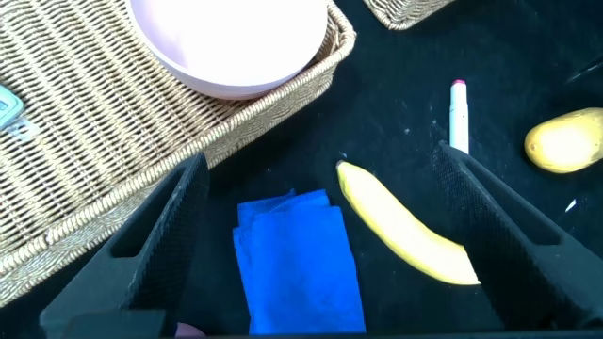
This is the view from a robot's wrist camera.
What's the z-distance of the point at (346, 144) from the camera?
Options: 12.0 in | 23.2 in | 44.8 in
12.0 in
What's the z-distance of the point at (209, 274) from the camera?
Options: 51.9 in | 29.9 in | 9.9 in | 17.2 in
9.9 in
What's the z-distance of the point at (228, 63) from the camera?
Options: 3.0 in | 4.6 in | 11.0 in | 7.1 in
11.0 in
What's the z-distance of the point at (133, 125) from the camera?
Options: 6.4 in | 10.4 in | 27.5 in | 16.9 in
10.4 in
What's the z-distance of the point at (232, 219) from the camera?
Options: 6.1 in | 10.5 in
10.5 in
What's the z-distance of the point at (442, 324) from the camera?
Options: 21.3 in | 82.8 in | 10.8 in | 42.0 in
10.8 in
